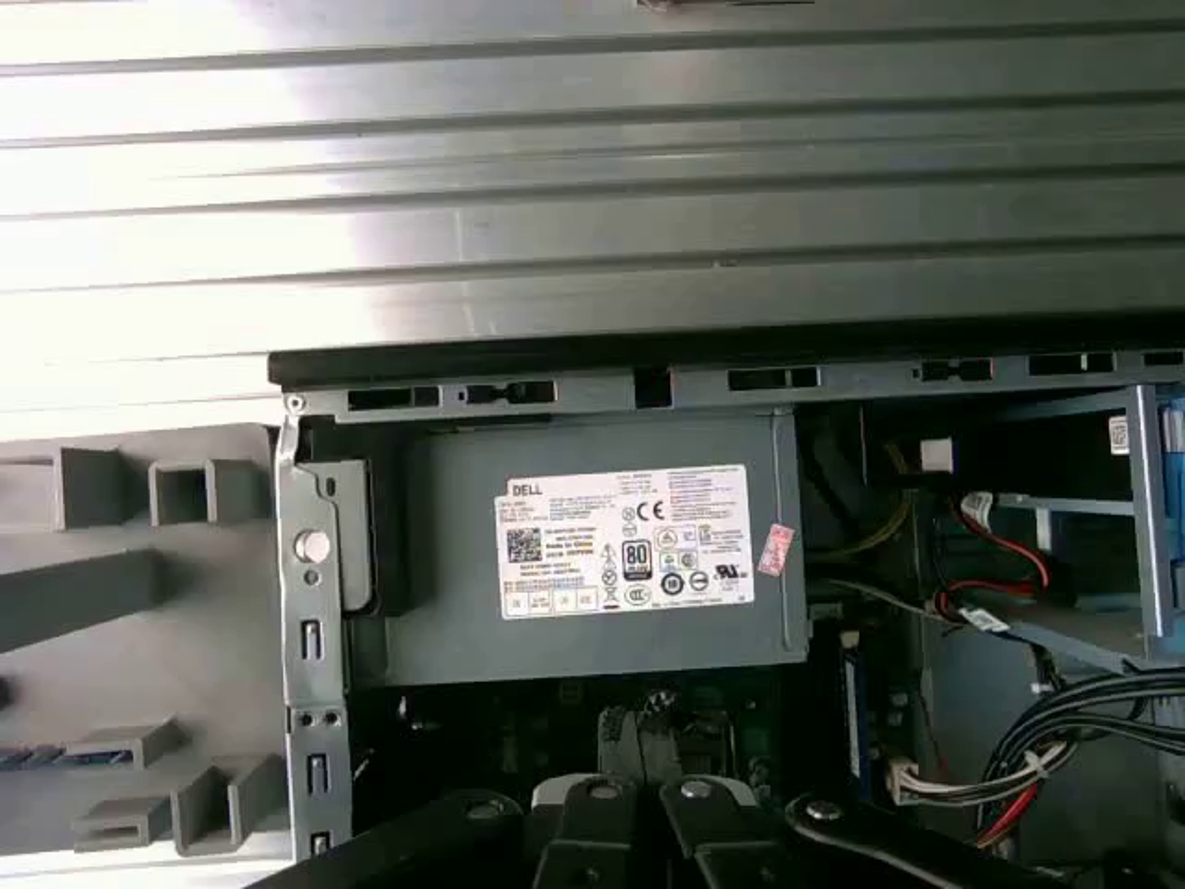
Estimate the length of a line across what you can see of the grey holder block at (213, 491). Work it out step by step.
Physical size ≈ 4.9 cm
Endpoints: (150, 493), (259, 490)
Size in pixels = √((259 − 150)² + (493 − 490)²) = 109 px
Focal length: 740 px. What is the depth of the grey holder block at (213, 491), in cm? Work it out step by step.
Distance from the camera = focal length × physical size / size in pixels = 740 × 4.9 / 109 = 33.3 cm
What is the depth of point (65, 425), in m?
0.378
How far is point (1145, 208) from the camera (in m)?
0.388
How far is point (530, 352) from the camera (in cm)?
21.3
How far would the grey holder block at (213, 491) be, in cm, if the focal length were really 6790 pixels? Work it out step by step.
Distance from the camera = focal length × physical size / size in pixels = 6790 × 4.9 / 109 = 305.2 cm
